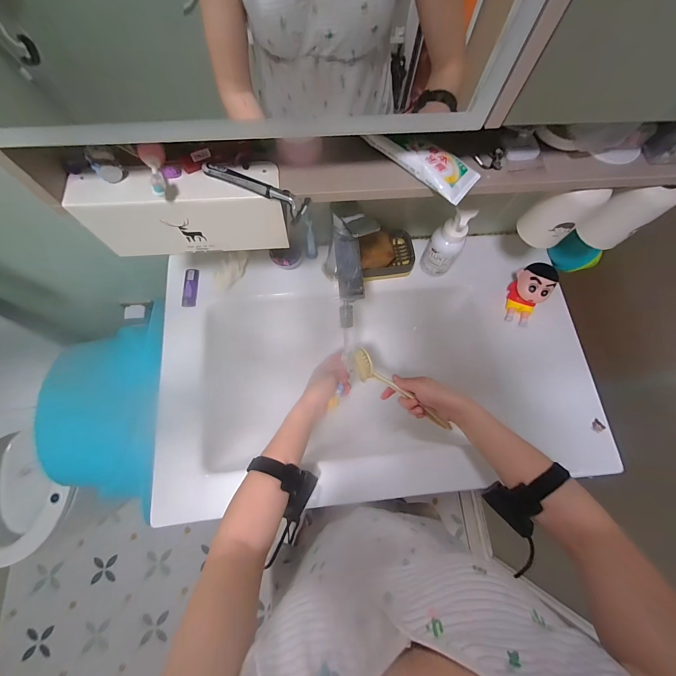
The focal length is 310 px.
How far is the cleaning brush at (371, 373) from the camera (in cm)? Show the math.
Edge pixels: (355, 349), (446, 429)
Actual span parallel to the image plane ~ 21.2 cm
Span in pixels = sqrt((446 - 355)**2 + (429 - 349)**2) = 121 px
Depth = focal length * actual span / span in pixels = 310 * 21.2 / 121 = 54.3 cm
